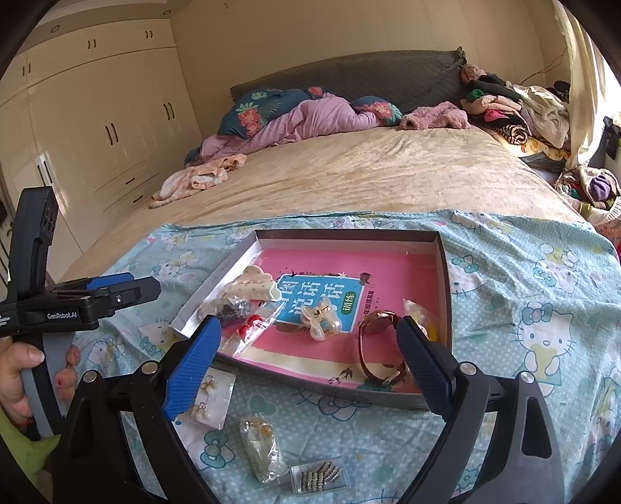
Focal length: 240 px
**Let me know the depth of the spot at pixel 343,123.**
About 49.4 inches.

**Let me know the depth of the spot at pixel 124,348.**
About 10.6 inches.

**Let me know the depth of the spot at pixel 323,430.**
About 6.5 inches.

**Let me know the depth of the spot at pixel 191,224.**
About 24.1 inches.

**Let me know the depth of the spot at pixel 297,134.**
About 53.1 inches.

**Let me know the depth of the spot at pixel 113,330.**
About 11.8 inches.

